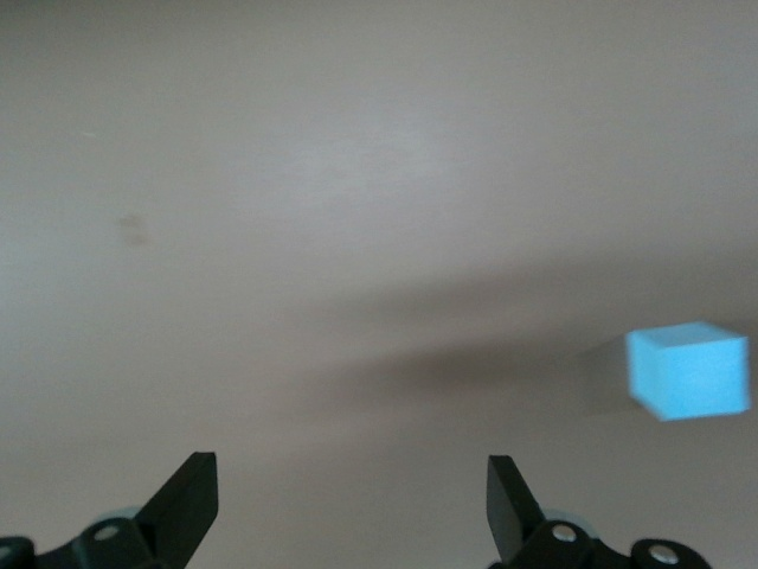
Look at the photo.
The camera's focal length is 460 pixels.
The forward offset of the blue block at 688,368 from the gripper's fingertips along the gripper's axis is one hundred eighty-nine millimetres.
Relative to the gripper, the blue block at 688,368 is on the right.
